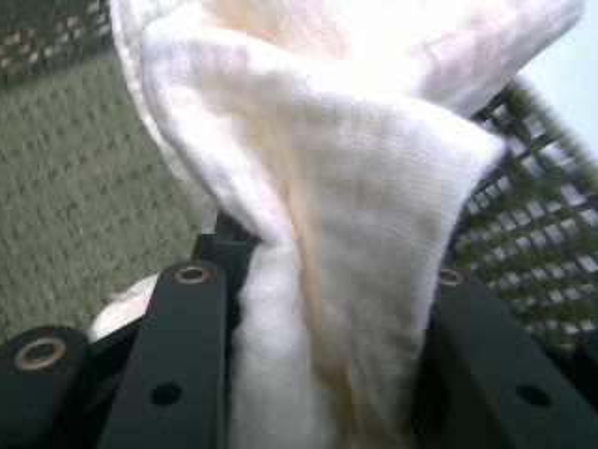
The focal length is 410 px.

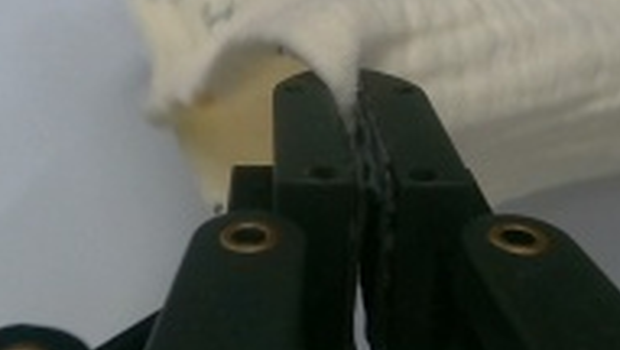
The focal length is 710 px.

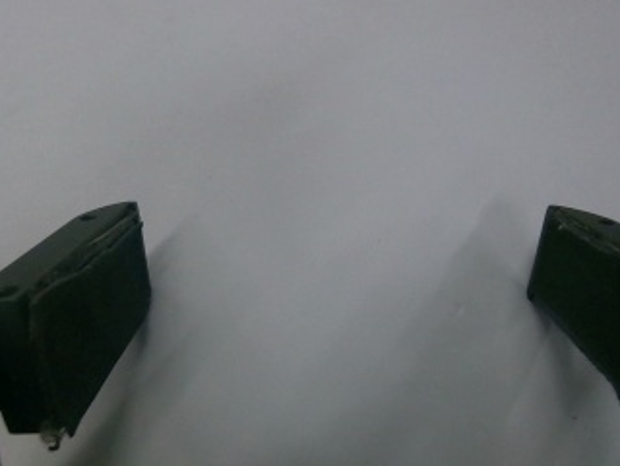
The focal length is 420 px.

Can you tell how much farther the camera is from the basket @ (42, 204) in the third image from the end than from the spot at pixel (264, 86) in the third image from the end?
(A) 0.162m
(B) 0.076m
A
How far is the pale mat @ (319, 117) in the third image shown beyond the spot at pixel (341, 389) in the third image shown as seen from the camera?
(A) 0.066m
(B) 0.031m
B
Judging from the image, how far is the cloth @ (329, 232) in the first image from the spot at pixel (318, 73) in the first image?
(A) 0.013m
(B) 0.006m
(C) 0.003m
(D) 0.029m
D
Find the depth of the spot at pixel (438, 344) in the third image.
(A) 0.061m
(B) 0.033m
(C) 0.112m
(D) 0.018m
C
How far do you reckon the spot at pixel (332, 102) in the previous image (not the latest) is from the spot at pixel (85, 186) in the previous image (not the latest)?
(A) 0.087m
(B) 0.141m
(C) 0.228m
B
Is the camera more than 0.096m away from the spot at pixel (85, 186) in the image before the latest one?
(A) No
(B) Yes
B
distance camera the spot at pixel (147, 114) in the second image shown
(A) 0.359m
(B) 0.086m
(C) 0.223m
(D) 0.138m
C
